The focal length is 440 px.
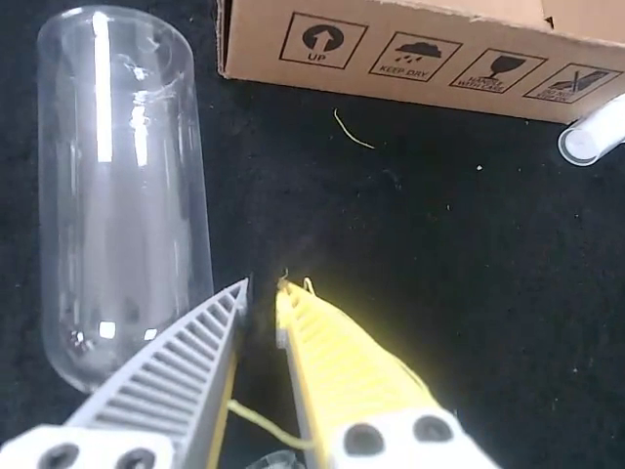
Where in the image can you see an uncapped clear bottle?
(118,187)

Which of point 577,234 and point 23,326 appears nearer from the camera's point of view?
point 23,326

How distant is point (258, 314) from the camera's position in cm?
15.4

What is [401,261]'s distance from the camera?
0.527ft

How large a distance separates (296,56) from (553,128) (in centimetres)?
11.8

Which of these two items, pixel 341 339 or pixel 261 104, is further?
pixel 261 104

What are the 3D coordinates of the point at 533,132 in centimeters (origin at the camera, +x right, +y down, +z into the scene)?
(9.8, -4.1, 18.8)

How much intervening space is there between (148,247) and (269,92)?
0.074m

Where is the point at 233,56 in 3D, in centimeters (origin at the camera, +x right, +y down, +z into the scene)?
(-2.3, -5.7, 14.8)

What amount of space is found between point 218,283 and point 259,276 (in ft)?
0.045

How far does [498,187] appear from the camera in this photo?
0.178m

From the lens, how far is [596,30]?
17.7cm

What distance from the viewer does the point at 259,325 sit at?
15.9 centimetres

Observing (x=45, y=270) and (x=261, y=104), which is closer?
(x=45, y=270)

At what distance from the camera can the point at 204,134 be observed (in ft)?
0.518

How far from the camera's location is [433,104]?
176mm

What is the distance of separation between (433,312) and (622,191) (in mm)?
107

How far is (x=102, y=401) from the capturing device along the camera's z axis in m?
0.095
